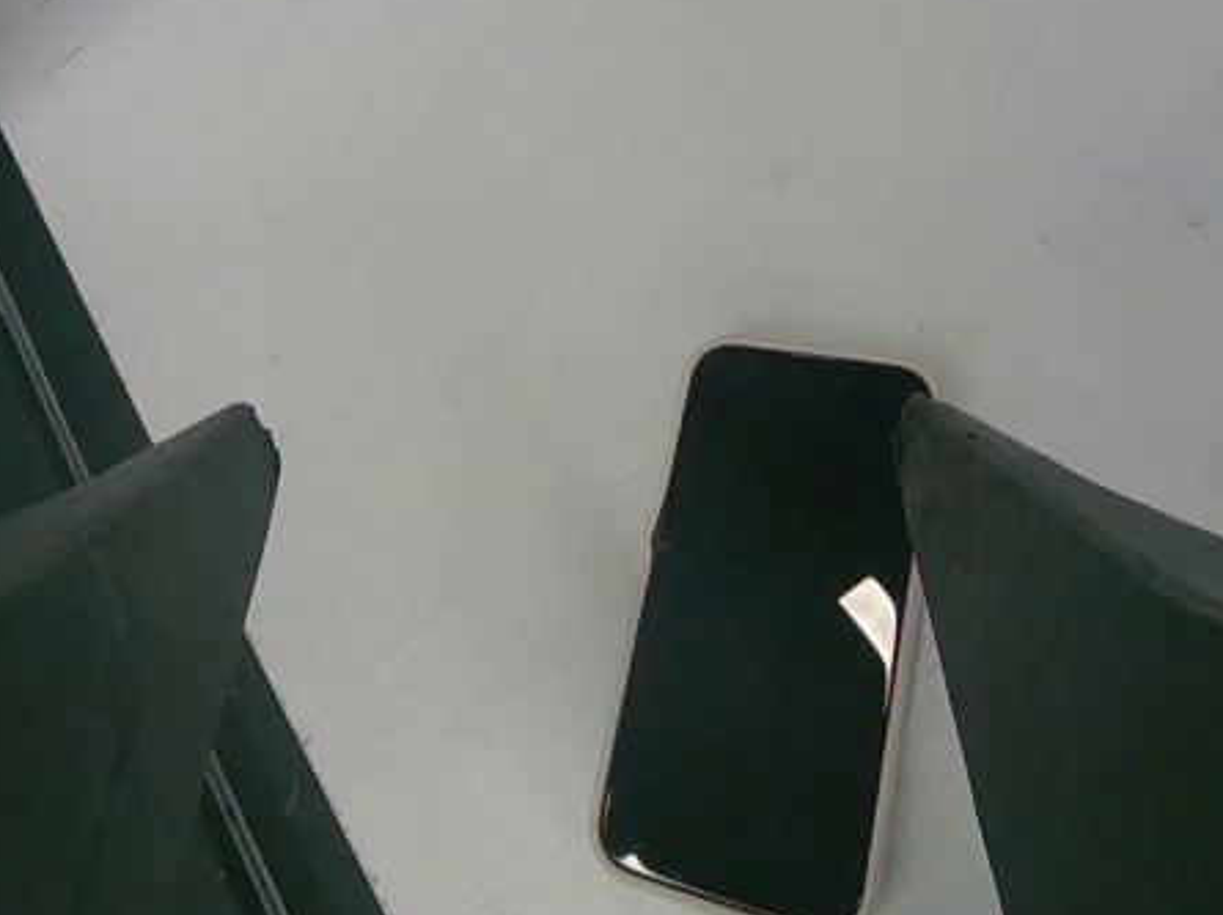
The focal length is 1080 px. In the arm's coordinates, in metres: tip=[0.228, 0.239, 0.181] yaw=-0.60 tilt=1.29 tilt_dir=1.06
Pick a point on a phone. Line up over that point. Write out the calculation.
Phone: pixel (743, 789)
Spot straight below the gripper: (774, 583)
Gap right in the image ≈ -0.012 m
Gap up in the image ≈ -0.052 m
Image right, in the arm's axes = (cos(yaw), sin(yaw)) = (cos(-0.60), sin(-0.60)) = (0.825, -0.565)
Image up, in the arm's axes = (-sin(yaw), cos(yaw)) = (0.565, 0.825)
Move = gap right × image right + gap up × image up = -0.012 × (0.825, -0.565) + (-0.052) × (0.565, 0.825) = (-0.039, -0.036) m
Goal = tip + move = (0.228, 0.239) + (-0.039, -0.036) = (0.189, 0.203) m
Distance to move = √((-0.039)² + (-0.036)²) = 0.053 m
Lined up already (within 0.02 m)? 0.053 ≥ 0.02, so no
